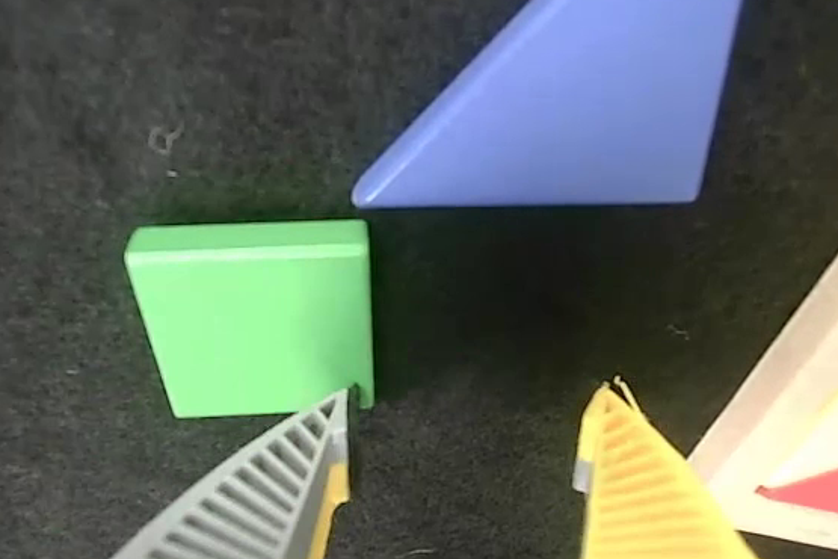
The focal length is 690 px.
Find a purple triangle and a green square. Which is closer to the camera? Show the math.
Purple triangle: at (591, 88), depth ≈ 8.7 cm
Green square: at (249, 318), depth ≈ 10.8 cm
Depths: 8.7 < 10.8
Closer: purple triangle
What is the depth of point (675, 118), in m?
0.086
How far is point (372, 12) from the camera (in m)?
0.089
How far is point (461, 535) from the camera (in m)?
0.150
